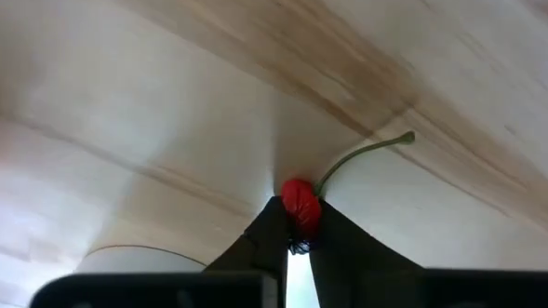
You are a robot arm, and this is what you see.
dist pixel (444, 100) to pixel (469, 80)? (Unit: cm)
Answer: 0.8 cm
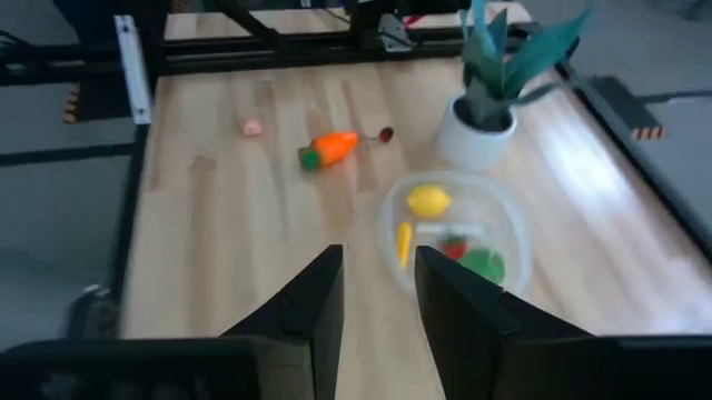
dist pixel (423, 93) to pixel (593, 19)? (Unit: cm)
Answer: 264.4 cm
